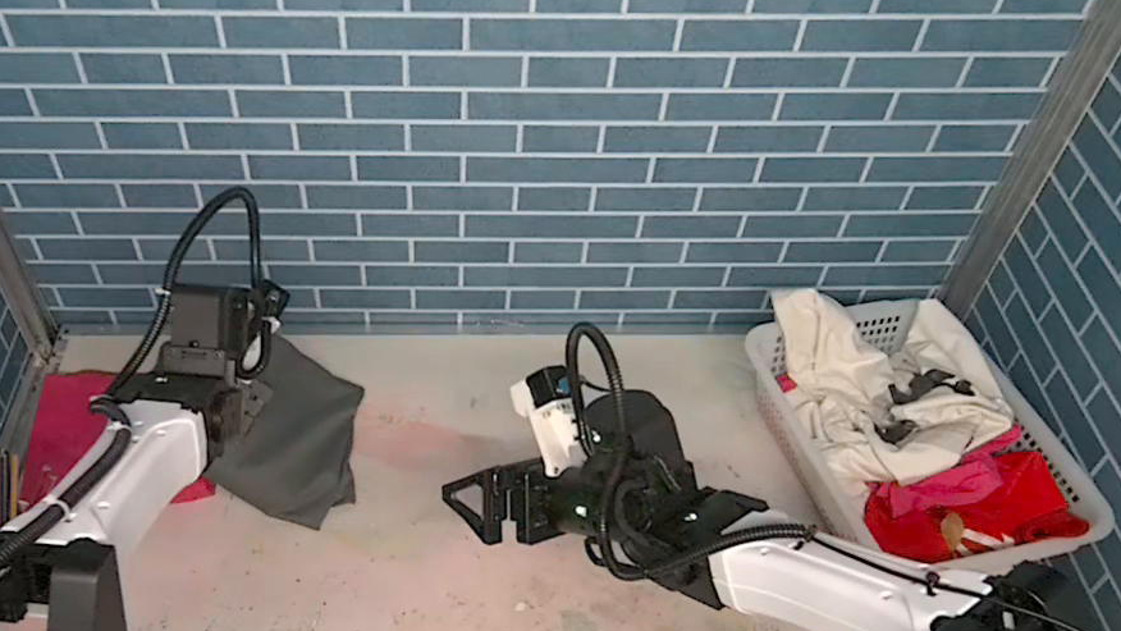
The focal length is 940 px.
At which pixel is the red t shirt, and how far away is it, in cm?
(1030, 507), 95.6 cm
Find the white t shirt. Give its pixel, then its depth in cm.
(910, 411), 102.0 cm
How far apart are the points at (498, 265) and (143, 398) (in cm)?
58.1
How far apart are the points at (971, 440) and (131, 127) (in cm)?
96.3
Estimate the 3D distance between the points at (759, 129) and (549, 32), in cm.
27.0
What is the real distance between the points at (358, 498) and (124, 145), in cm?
47.5
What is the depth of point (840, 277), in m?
1.21
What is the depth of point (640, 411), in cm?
70.6
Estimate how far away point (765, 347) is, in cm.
109.6
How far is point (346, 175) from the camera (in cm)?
108.8
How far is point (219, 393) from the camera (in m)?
0.72
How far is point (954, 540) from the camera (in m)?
0.96
